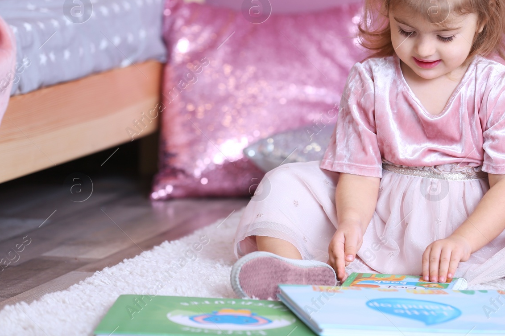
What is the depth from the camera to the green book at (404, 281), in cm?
251.3
